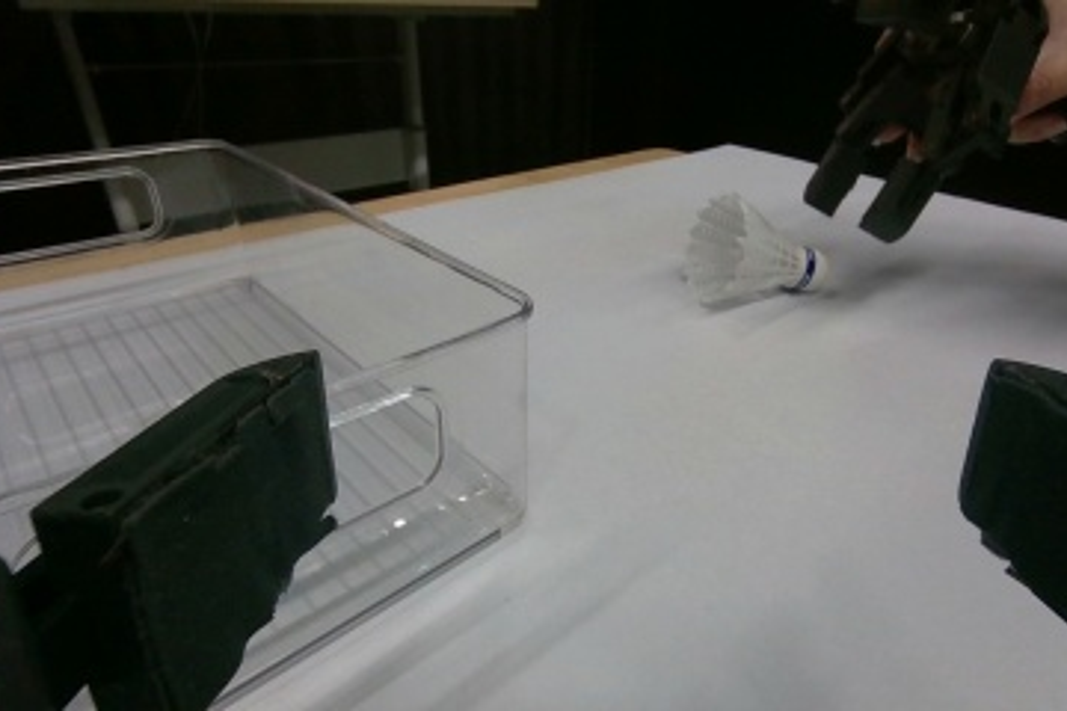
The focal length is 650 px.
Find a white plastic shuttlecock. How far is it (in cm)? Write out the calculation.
Location: (751, 259)
Opposite edges: (746, 203), (759, 291)
Size in pixels = sqrt((759 - 746)**2 + (291 - 203)**2) = 89 px
True size ~ 5.0 cm
Distance = focal length * true size / size in pixels = 650 * 5.0 / 89 = 36.5 cm
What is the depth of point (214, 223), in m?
0.347
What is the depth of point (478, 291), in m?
0.188
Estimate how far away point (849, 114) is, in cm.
38.5
